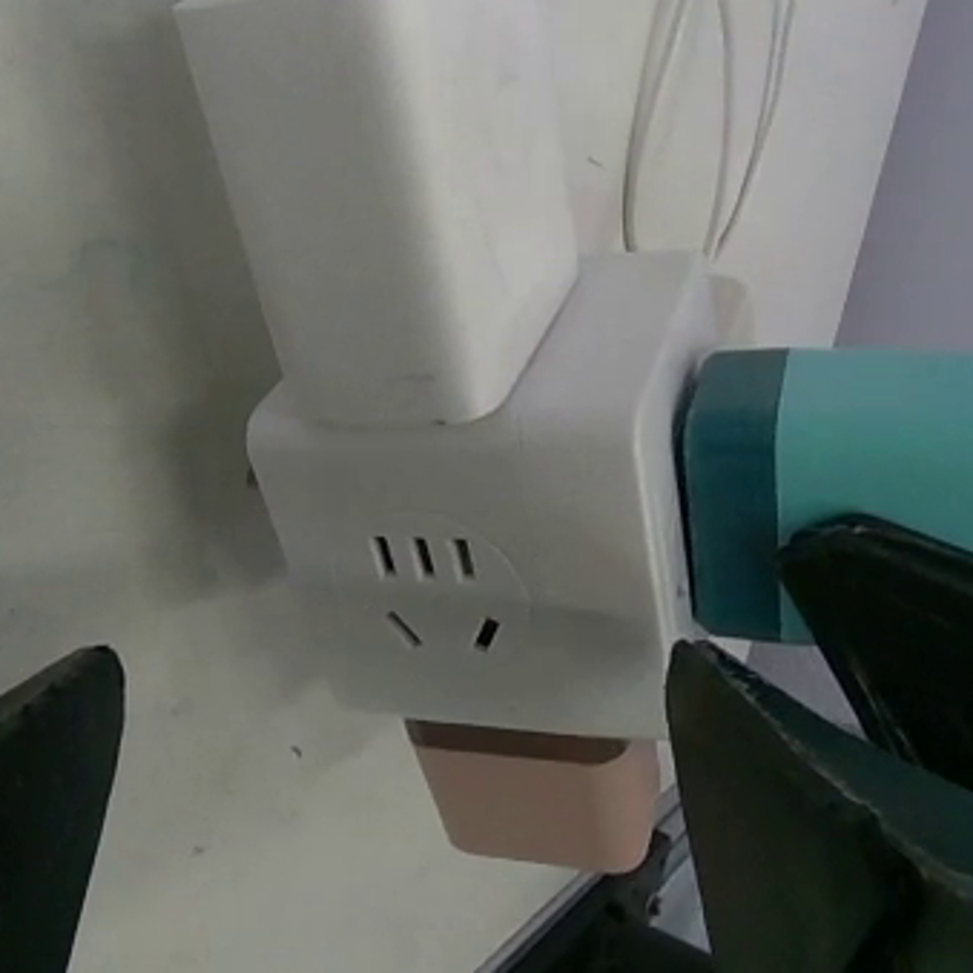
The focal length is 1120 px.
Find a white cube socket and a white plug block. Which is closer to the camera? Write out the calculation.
White cube socket: pixel (371, 76), depth ≈ 12.3 cm
White plug block: pixel (486, 569), depth ≈ 15.8 cm
Compare the depths: 12.3 < 15.8
Answer: white cube socket
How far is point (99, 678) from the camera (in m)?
0.141
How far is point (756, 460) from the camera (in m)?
0.153
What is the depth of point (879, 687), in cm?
15.9
